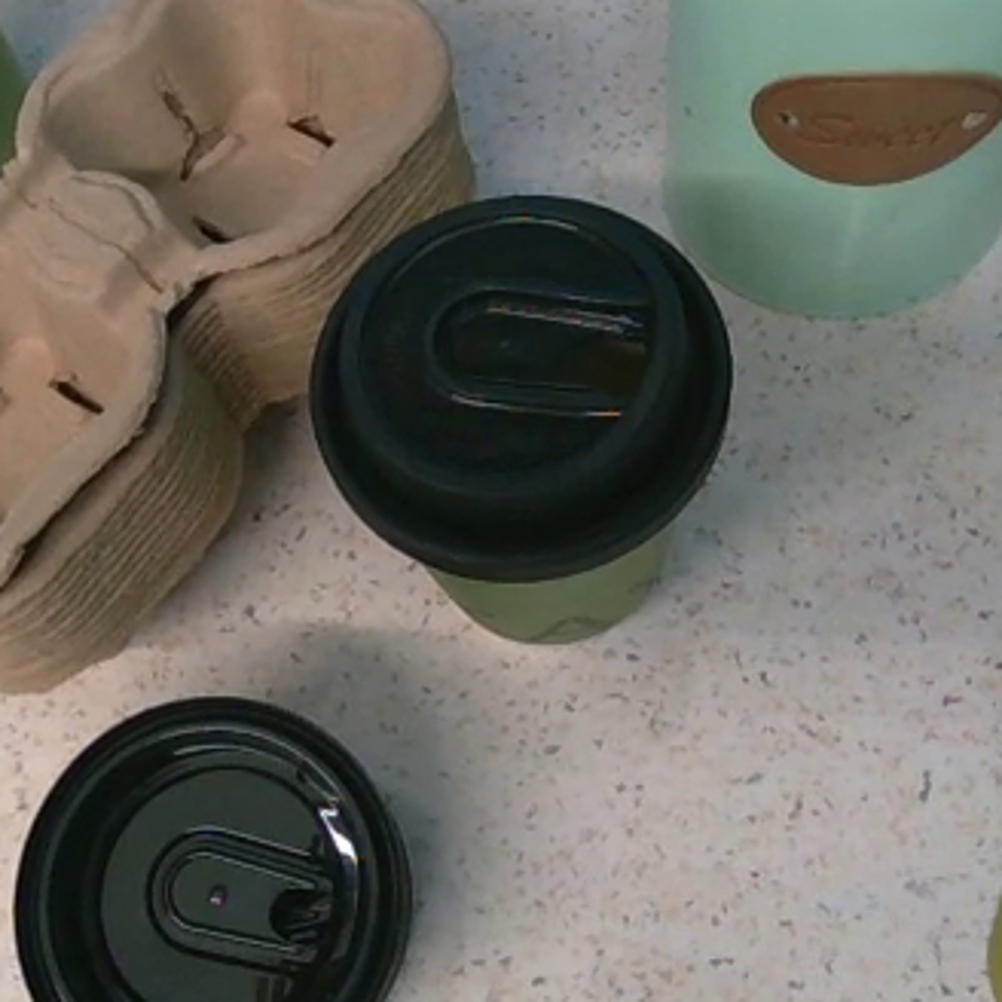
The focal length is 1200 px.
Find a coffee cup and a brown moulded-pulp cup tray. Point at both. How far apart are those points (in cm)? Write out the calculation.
Coffee cup: at (523, 383), depth ≈ 24.2 cm
Brown moulded-pulp cup tray: at (102, 343), depth ≈ 30.4 cm
Difference across the image ≈ 10.1 cm
Depth difference = 30.4 - 24.2 = 6.2 cm
Straight-line distance = √(difference across the image² + depth difference²) = √(10.1² + 6.2²) = 11.9 cm
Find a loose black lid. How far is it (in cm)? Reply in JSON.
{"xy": [212, 896], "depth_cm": 28.7}
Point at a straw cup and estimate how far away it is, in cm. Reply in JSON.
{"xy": [881, 71], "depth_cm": 27.3}
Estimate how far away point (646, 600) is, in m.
0.335
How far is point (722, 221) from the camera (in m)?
0.352
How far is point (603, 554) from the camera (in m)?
0.235
